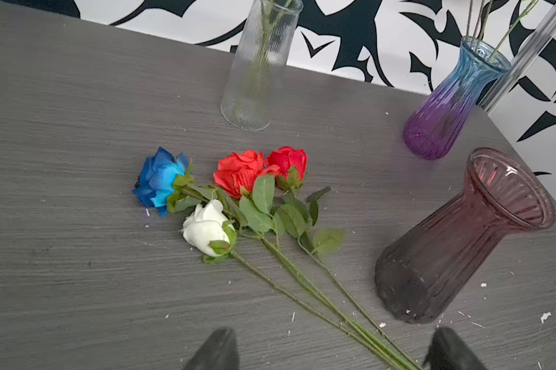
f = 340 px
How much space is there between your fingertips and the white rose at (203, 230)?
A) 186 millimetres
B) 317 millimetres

B) 317 millimetres

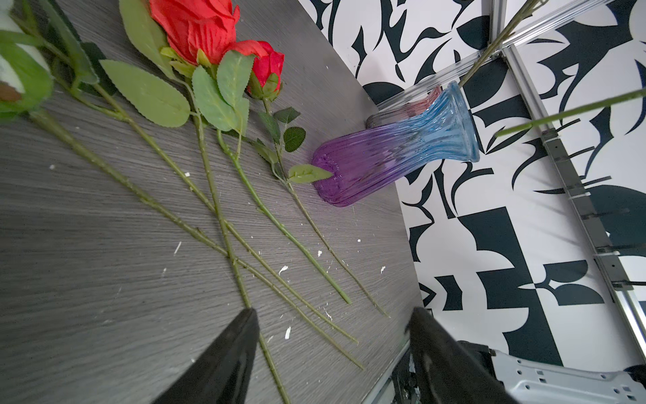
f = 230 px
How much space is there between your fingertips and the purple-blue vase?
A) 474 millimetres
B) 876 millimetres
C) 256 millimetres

C) 256 millimetres

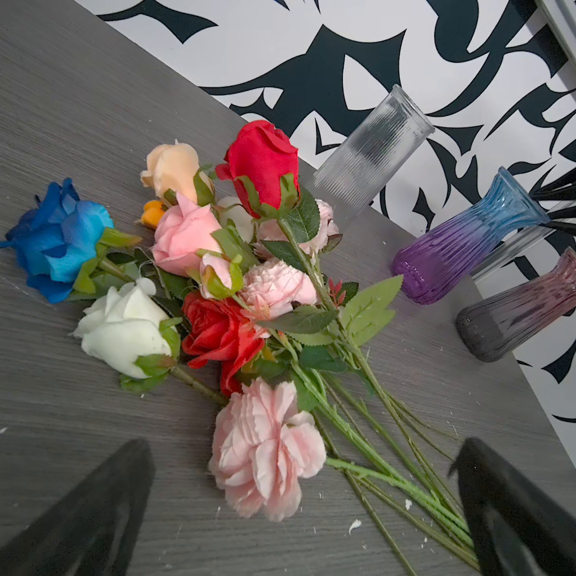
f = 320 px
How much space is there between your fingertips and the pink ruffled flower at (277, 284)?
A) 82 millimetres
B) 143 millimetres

B) 143 millimetres

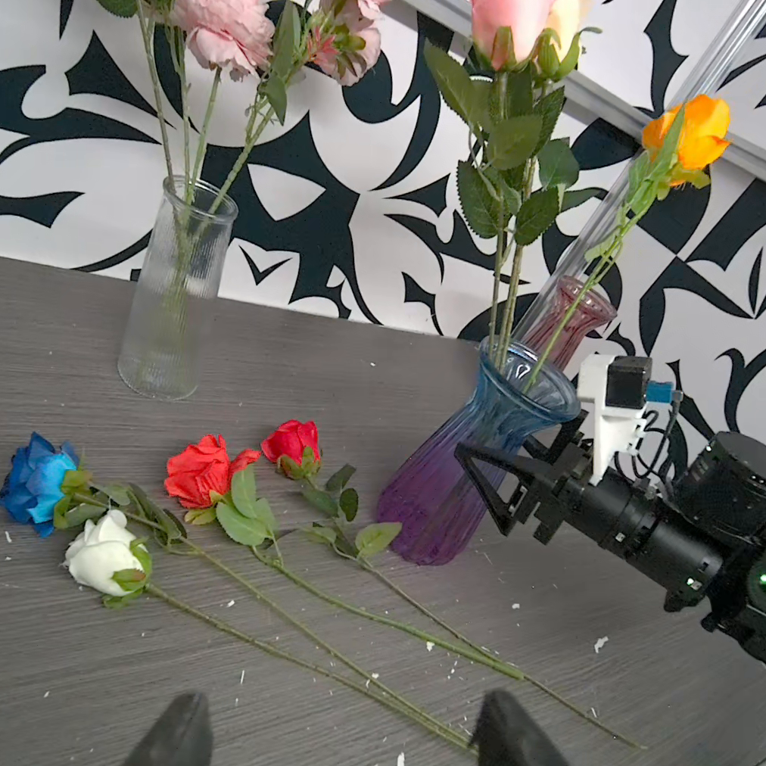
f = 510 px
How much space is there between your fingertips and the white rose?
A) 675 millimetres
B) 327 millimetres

B) 327 millimetres

